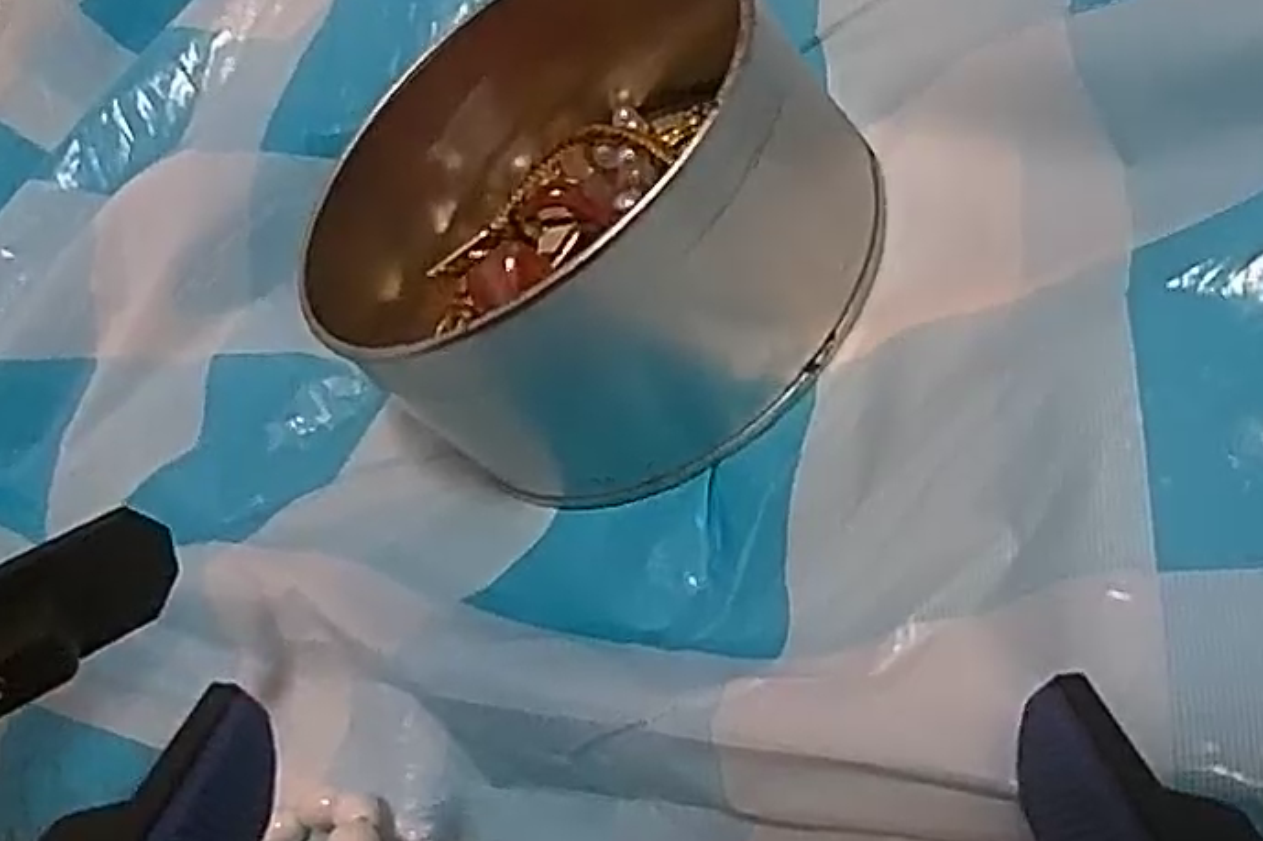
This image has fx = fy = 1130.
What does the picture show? A round metal container holding beads and jewelry-like items sits on a blue and white plastic-looking cloth, with dark gripper fingers at the bottom and some white beads between them.
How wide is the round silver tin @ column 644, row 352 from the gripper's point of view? 0.085 meters
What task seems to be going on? The gripper seems to be handling beaded jewelry near a metal container, perhaps putting it in or taking it out.
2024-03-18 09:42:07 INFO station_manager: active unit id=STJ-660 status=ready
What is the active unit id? STJ-660
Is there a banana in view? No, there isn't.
